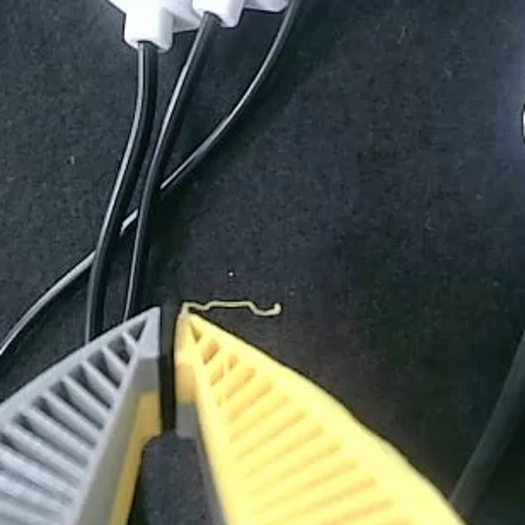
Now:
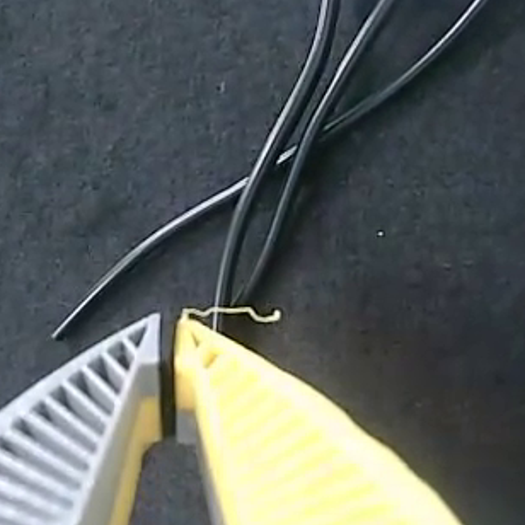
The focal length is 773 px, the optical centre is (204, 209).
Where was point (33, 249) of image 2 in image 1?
out of view
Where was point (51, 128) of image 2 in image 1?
out of view
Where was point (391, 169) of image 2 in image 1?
[231, 211]
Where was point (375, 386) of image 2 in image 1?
hidden
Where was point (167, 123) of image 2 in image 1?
[28, 203]
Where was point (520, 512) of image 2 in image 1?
hidden
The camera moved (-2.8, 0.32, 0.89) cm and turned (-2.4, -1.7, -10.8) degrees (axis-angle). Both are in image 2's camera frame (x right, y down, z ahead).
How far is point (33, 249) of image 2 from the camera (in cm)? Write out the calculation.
In image 1: out of view, so can't triangulate
Depth ≈ 19.4 cm
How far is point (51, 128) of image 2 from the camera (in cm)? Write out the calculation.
In image 1: out of view, so can't triangulate
Depth ≈ 20.2 cm
